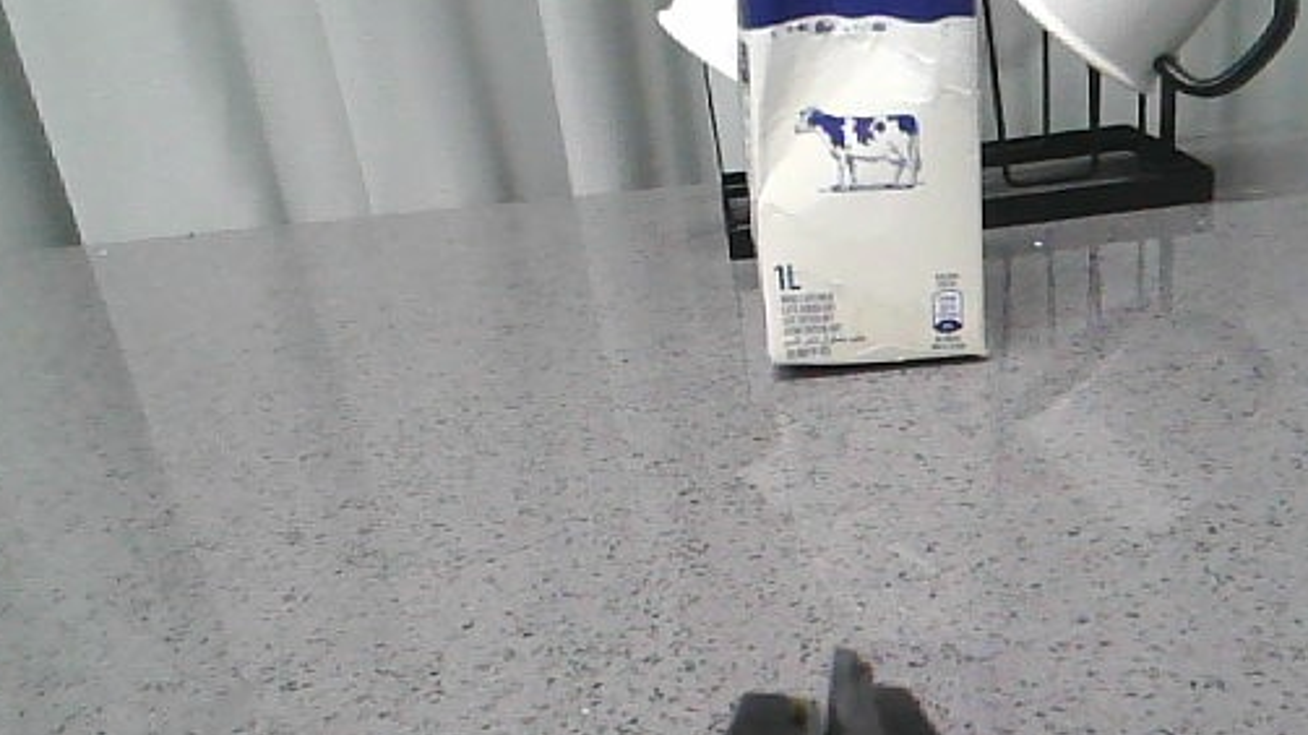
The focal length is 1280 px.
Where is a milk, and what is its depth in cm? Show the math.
Location: (858, 3)
Edge pixels: (749, 139), (978, 131)
Size in pixels = √((978 - 749)² + (139 - 131)²) = 229 px
Actual size ≈ 7.1 cm
Depth = focal length × actual size / size in pixels = 1280 × 7.1 / 229 = 39.7 cm
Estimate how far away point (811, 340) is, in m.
0.424
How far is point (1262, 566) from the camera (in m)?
0.294
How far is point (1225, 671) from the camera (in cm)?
25.7
